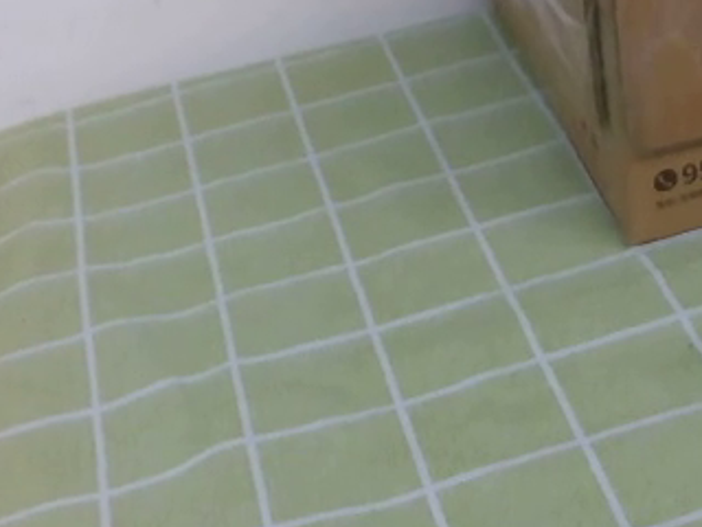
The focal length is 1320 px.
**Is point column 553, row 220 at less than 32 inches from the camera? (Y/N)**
Y

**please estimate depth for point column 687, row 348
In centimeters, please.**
Roughly 42.3 centimeters

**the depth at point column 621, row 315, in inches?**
Roughly 17.4 inches

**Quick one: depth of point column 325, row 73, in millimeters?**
Roughly 620 millimeters

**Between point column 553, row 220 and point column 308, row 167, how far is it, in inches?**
Roughly 4.6 inches

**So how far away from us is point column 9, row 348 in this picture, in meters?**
Roughly 0.497 meters

